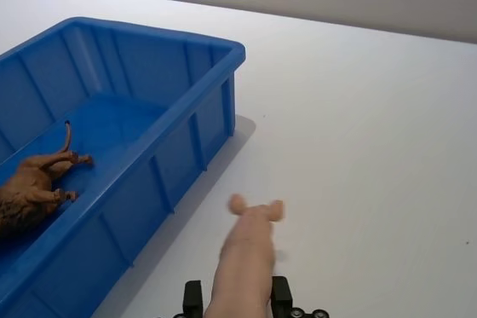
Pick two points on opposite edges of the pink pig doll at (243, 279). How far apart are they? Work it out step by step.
Physical span ≈ 2.8 cm
Endpoints: (215, 276), (270, 282)
Span in pixels = sqrt((270 - 215)^2 + (282 - 276)^2) = 55 px
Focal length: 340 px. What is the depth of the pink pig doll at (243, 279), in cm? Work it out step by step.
Depth = focal length * physical span / span in pixels = 340 * 2.8 / 55 = 17.3 cm
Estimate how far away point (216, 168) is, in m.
0.270
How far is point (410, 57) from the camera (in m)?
0.364
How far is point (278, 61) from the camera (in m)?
0.376
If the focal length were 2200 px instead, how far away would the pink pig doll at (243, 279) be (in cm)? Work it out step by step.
Depth = focal length * physical span / span in pixels = 2200 * 2.8 / 55 = 112.0 cm
